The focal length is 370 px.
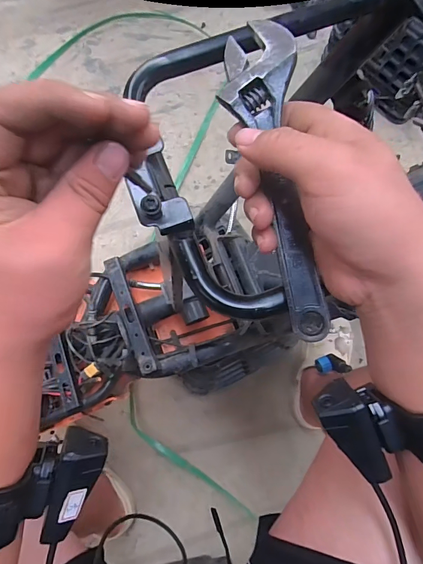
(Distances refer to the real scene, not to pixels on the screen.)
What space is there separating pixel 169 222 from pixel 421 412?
0.19 metres

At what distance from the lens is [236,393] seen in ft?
2.67

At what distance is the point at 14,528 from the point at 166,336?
0.42 meters

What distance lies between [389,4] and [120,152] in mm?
282

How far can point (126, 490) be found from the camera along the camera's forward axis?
2.467 ft

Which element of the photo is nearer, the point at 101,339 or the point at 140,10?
the point at 101,339

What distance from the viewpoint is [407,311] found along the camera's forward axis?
0.19 m

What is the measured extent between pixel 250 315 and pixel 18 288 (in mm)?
136

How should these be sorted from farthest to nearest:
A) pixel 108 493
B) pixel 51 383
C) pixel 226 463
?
pixel 226 463 > pixel 108 493 > pixel 51 383

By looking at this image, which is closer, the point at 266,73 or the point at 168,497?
the point at 266,73

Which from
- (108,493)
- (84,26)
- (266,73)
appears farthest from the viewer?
(84,26)

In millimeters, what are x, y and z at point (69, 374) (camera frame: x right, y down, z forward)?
(-212, 139, 556)

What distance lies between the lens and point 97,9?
106.8cm

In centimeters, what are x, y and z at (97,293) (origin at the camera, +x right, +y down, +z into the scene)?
(-18.6, 1.9, 60.7)

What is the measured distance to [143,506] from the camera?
74.7 centimetres

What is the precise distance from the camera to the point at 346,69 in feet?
1.17

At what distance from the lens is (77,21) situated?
1.05 metres

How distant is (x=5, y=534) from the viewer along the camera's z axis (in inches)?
8.35

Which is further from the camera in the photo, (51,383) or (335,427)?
(51,383)

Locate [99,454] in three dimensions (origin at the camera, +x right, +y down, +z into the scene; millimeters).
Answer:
(-75, 116, 250)

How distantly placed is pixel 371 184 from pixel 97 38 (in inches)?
45.90

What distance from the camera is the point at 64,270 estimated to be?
17.4 cm

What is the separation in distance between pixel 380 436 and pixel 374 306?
9.5 cm
